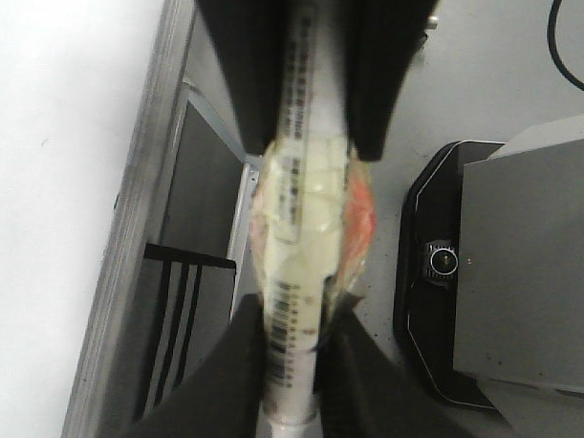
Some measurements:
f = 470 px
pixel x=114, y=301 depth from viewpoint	10.0 inches
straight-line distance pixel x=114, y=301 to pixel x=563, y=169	21.4 inches
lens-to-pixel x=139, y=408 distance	15.1 inches
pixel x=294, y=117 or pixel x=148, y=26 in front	pixel x=294, y=117
